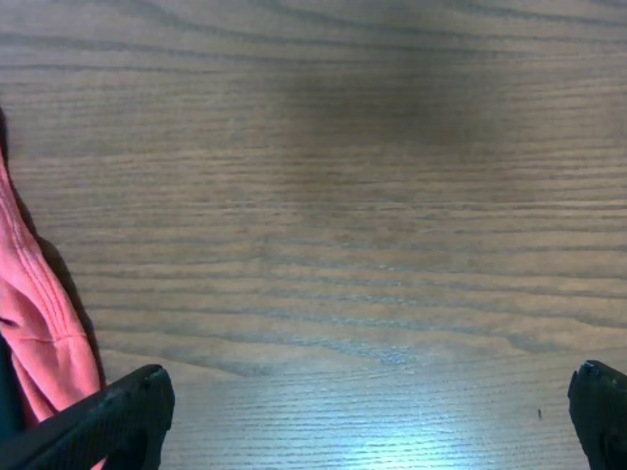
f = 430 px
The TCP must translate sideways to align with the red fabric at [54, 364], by 7.1 inches to the left.
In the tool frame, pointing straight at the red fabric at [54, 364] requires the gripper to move down.
